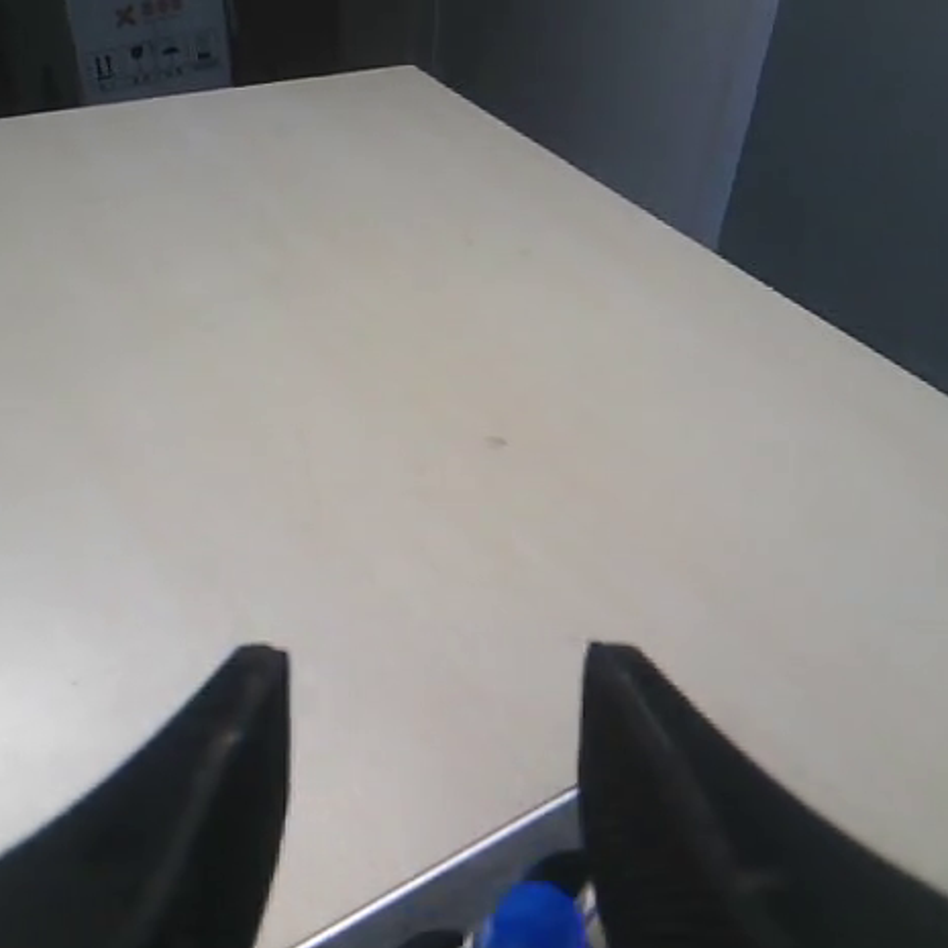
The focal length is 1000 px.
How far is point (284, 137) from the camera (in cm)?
63.8
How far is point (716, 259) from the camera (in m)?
0.544
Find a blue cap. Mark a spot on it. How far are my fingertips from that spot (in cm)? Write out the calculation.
Where the fingertips would meet: at (439, 715), depth: about 12.0 cm
Blue cap: at (535, 936), depth: about 12.5 cm
Forward = object depth - fingertip depth = 12.5 - 12.0 = 0.5 cm
Right of the fingertips: about 1.2 cm
Down from the fingertips: about 2.8 cm
Distance = sqrt(forward^2 + right^2 + down^2) = sqrt(0.5^2 + 1.2^2 + 2.8^2) = 3.1 cm
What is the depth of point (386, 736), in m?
0.290
